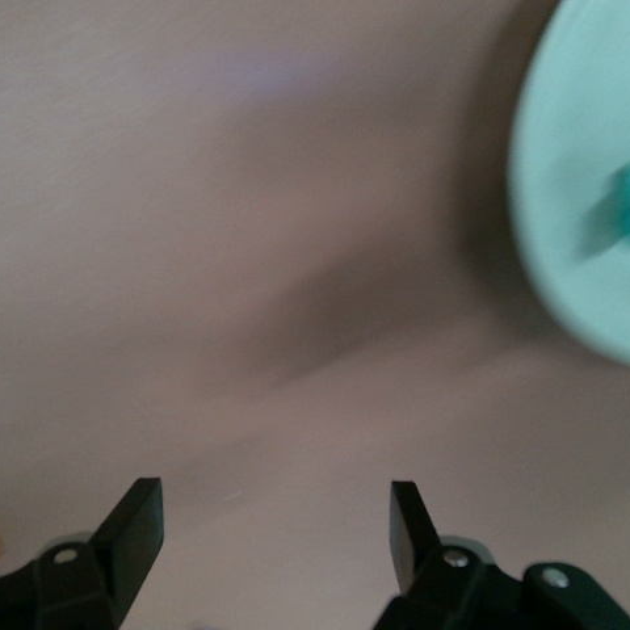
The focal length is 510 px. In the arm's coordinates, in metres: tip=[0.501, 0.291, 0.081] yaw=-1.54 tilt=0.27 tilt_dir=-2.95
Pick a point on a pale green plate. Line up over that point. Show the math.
Pale green plate: at (629, 79)
Going straight down, the gripper lands at: (280, 372)
Error right in the image ≈ 0.142 m
Error up in the image ≈ 0.128 m
Image right, in the arm's axes = (cos(yaw), sin(yaw)) = (cos(-1.54), sin(-1.54)) = (0.031, -1.000)
Image up, in the arm's axes = (-sin(yaw), cos(yaw)) = (1.000, 0.031)
Move = error right × image right + error up × image up = 0.142 × (0.031, -1.000) + 0.128 × (1.000, 0.031) = (0.132, -0.138) m
Target = tip + move = (0.501, 0.291) + (0.132, -0.138) = (0.633, 0.153) m
Length of the move = √(0.132² + (-0.138)²) = 0.191 m
Lined up before moving (within 0.02 m)? 0.191 ≥ 0.02, so no
